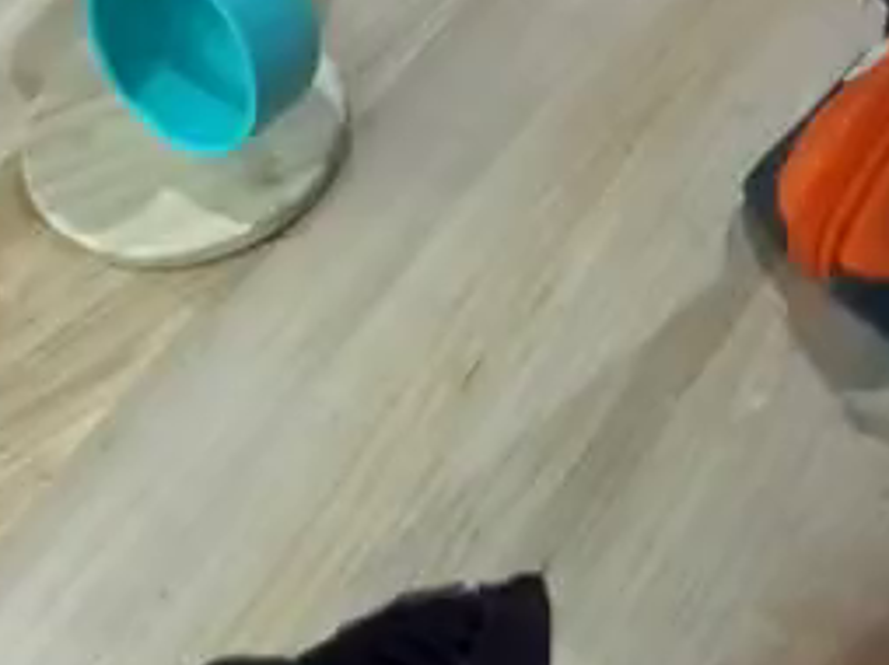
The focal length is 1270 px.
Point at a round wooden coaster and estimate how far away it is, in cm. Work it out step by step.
Position in the image: (162, 208)
Edge pixels: (22, 155), (341, 164)
Apparent size = √((341 − 22)² + (164 − 155)²) = 319 px
True size ≈ 10.0 cm
Distance from the camera = focal length × true size / apparent size = 1270 × 10.0 / 319 = 39.8 cm
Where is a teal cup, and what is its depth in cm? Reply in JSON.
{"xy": [201, 5], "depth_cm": 33.6}
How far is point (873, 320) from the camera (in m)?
0.349
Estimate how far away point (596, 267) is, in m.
0.368
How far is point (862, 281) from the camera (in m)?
0.339
